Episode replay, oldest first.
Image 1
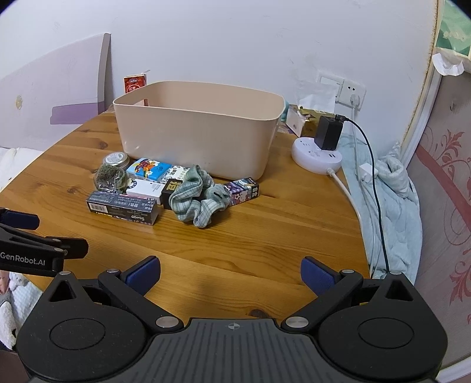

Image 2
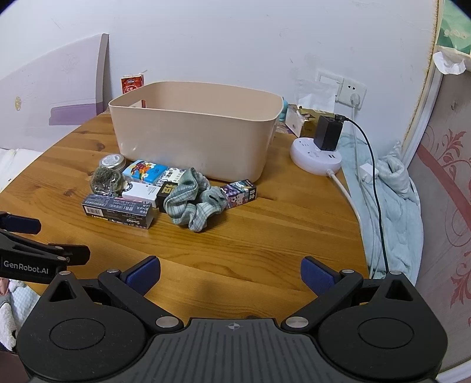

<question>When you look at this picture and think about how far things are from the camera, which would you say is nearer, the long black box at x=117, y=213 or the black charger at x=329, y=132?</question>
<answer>the long black box</answer>
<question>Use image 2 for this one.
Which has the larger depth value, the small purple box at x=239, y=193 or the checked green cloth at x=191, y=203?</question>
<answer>the small purple box</answer>
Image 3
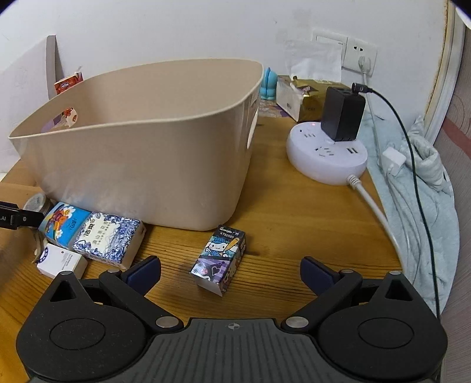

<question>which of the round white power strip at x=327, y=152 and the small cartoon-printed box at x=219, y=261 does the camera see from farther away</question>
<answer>the round white power strip</answer>
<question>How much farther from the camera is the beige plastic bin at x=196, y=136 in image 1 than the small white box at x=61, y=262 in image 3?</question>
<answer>14.4 centimeters</answer>
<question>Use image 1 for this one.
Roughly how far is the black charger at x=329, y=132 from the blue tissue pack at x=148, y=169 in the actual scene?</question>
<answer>34.9 centimeters</answer>
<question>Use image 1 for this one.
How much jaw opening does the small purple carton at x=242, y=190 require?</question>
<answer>3.3 centimeters</answer>
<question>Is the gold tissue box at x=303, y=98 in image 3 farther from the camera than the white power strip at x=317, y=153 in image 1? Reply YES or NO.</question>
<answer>NO</answer>
